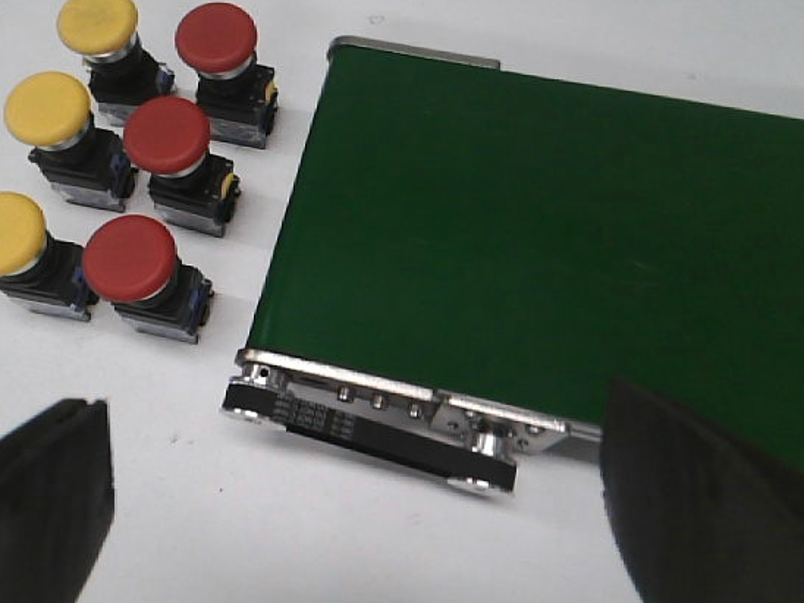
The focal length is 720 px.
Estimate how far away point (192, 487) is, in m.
0.335
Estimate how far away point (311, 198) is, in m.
0.309
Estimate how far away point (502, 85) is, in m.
0.324
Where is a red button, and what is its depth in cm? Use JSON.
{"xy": [129, 256], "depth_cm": 29.4}
